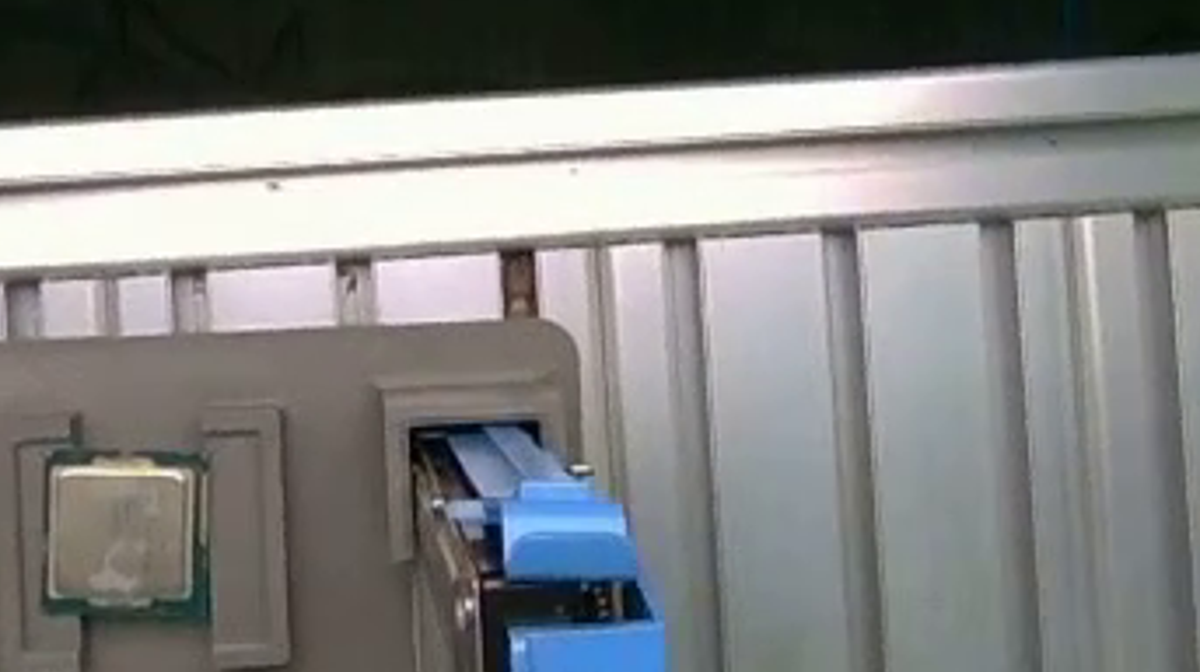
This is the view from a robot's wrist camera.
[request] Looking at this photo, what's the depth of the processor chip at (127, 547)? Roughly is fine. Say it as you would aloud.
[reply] Three hundred twelve millimetres.
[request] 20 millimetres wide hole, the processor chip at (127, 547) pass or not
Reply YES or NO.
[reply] NO.
